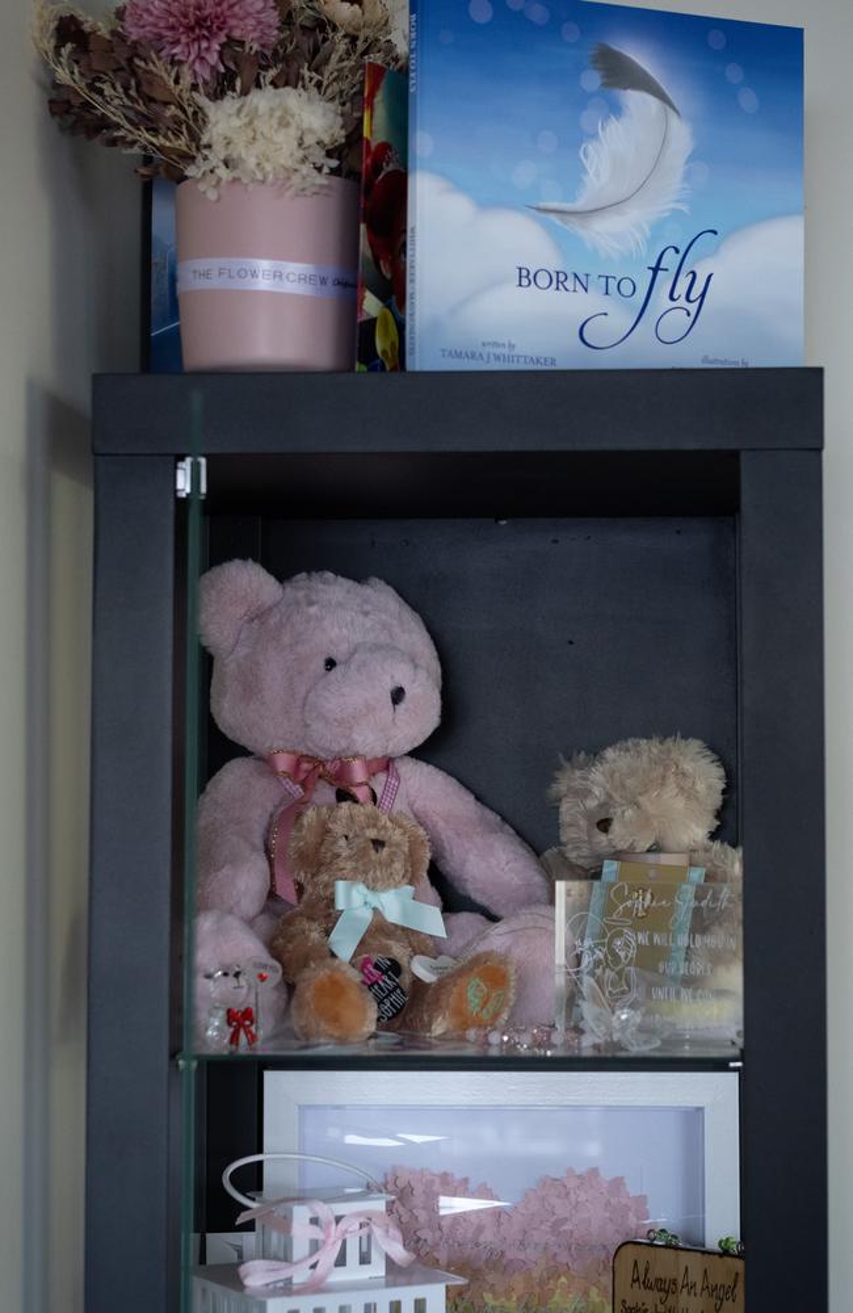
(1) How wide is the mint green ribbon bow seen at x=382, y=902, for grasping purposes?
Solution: 0.06 m
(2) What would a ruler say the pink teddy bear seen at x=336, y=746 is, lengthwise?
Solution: 0.34 m
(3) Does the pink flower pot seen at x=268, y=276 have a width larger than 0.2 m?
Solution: no
